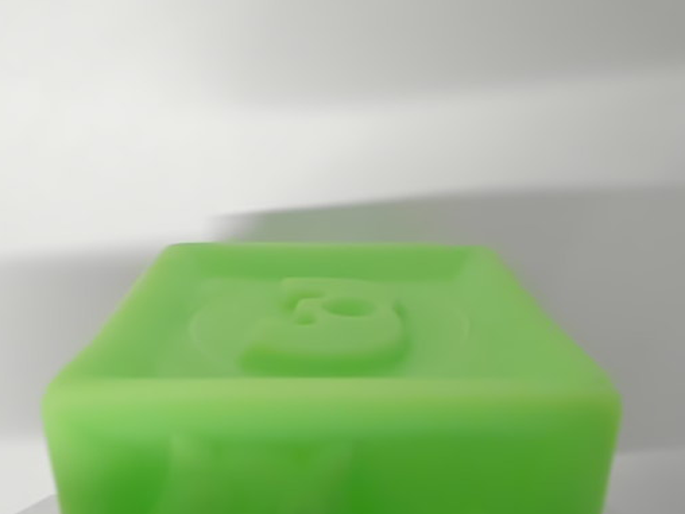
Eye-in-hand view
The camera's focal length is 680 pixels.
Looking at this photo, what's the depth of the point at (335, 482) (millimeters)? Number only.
74
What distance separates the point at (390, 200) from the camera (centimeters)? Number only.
12.7
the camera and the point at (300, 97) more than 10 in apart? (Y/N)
N.
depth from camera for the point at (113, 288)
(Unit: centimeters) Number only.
13.1
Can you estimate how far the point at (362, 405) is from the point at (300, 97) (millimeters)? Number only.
67
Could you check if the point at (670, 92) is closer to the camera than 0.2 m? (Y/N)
Y.
